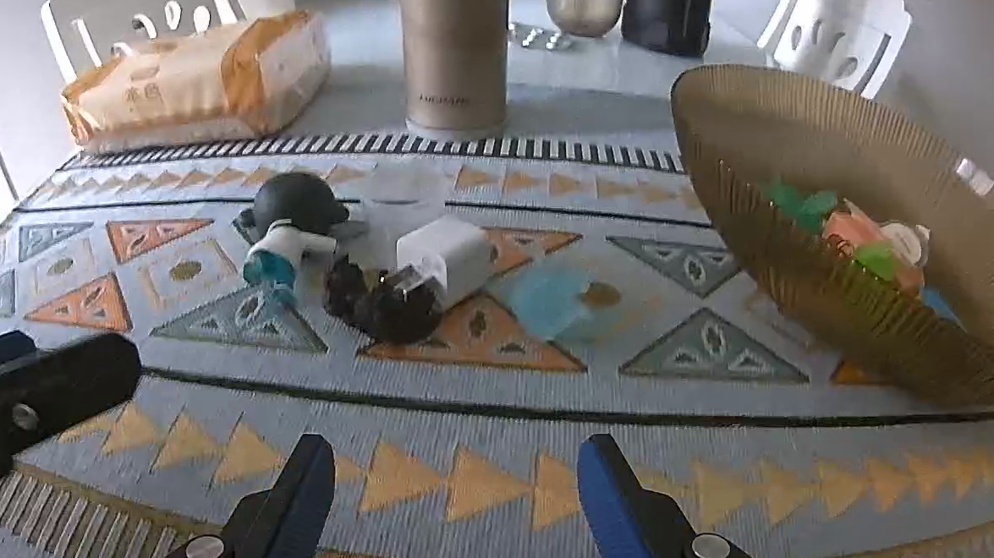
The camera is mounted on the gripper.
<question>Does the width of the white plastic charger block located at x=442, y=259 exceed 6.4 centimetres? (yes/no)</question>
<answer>No.</answer>
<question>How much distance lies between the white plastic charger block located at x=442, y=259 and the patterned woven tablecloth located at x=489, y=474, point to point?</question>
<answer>About 8.1 centimetres.</answer>
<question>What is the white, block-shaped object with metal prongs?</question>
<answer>A plug-in charger</answer>
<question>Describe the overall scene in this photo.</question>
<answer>A table with a patterned cloth holds a cluster of small objects, including a white plug and some dark and teal items. A ribbed brownish-gold bowl with colourful things inside is on the right, while a plastic-wrapped package and a tumbler are farther back. Dark gripper fingers show at the bottom edge, and white chairs are behind the table.</answer>
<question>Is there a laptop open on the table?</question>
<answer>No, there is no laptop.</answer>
